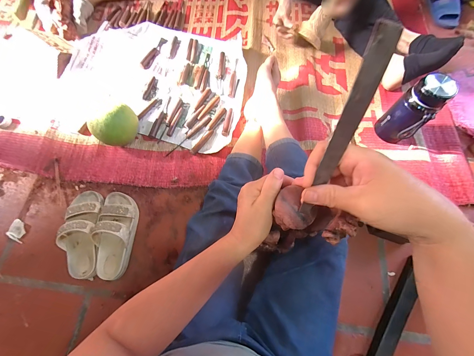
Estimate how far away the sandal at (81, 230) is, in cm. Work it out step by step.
Edges: (85, 191), (76, 279)
Actual size ≈ 24.1 cm
Size in the image = √((85 − 76)² + (279 − 191)²) = 88 px
Focal length ≈ 230 px
Distance = focal length × actual size ÷ size in the image = 230 × 24.1 ÷ 88 = 63.0 cm
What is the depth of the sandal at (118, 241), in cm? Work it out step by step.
Edges: (123, 193), (102, 280)
Actual size ≈ 24.6 cm
Size in the image = √((123 − 102)² + (280 − 193)²) = 89 px
Distance = focal length × actual size ÷ size in the image = 230 × 24.6 ÷ 89 = 63.6 cm
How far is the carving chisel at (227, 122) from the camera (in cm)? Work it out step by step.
Edges: (230, 108), (224, 136)
Actual size ≈ 9.6 cm
Size in the image = √((230 − 224)² + (136 − 108)²) = 29 px
Distance = focal length × actual size ÷ size in the image = 230 × 9.6 ÷ 29 = 76.1 cm
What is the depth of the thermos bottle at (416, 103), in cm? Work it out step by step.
Edges: (383, 141), (449, 75)
Actual size ≈ 26.6 cm
Size in the image = √((449 − 383)² + (141 − 75)²) = 93 px
Distance = focal length × actual size ÷ size in the image = 230 × 26.6 ÷ 93 = 65.8 cm
